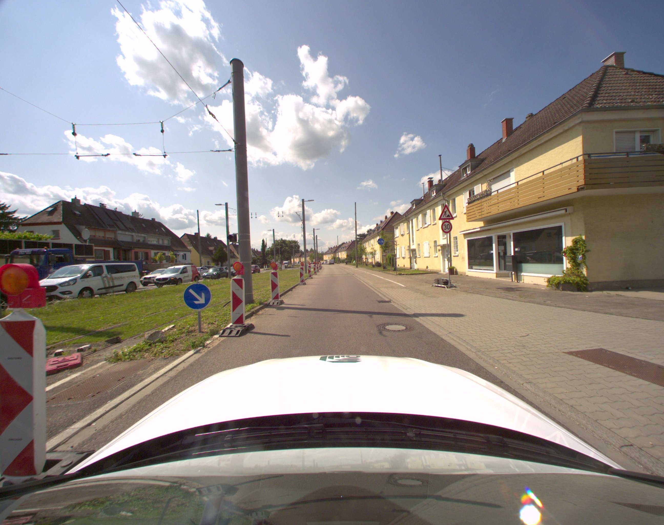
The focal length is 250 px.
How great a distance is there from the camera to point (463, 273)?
1782cm

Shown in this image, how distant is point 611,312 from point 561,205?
19.9 ft

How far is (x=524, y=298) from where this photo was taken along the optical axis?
835 centimetres

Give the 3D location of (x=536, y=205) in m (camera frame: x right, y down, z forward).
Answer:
(8.54, -2.37, 10.65)

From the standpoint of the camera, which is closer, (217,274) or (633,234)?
(633,234)

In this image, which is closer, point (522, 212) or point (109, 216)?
point (522, 212)

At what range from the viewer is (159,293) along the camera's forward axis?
596 inches

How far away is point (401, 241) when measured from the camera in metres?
32.9

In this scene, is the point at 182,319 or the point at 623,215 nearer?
the point at 182,319

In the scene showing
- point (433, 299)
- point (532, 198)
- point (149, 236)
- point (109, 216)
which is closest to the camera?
point (433, 299)

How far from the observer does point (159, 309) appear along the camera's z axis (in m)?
9.57

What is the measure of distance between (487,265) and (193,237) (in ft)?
218

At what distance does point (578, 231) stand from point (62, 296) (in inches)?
901

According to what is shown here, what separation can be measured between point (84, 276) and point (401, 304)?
1623cm

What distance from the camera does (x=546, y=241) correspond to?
10740 mm

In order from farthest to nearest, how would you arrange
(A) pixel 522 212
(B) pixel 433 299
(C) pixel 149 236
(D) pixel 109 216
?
(C) pixel 149 236 > (D) pixel 109 216 > (A) pixel 522 212 > (B) pixel 433 299

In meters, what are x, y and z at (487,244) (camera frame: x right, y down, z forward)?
(8.97, -0.98, 14.74)

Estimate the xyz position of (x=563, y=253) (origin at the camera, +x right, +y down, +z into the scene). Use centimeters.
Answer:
(901, -30, 988)

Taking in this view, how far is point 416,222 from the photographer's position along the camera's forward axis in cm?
2687

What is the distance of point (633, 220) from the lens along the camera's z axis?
9.16 m

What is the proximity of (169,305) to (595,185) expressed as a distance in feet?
53.7

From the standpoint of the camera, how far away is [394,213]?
48.7m

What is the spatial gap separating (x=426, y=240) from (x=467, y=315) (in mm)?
19063
